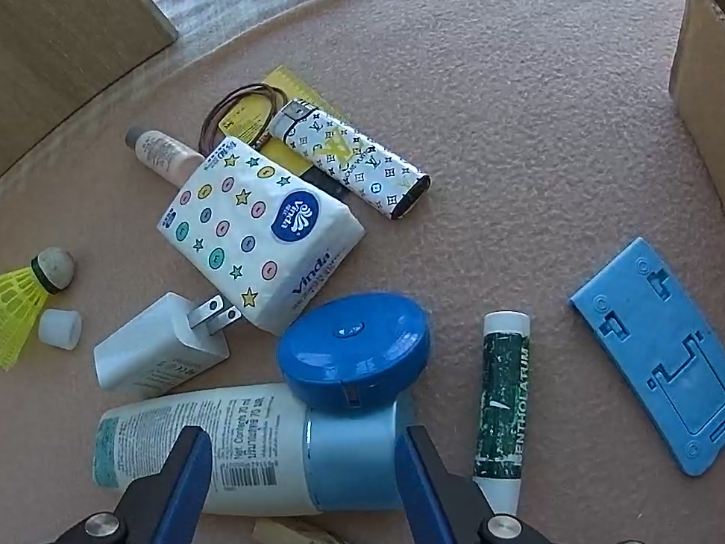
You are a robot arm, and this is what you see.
**Moving leftward in the image from the patterned lighter at [348, 160], is the gripper heading toward or away from the green lip balm at [503, 402]?
(1) toward
(2) away from**
(2)

**In the camera image, which way should you not move to go from the green lip balm at [503, 402] toward the white charger at [162, 351], left or right?
(1) right
(2) left**
(1)

**Which side of the white charger at [162, 351], left or right from the camera's view, can a gripper come in from sideways with no risk of bumping the patterned lighter at [348, 160]?
(1) left
(2) right**
(1)

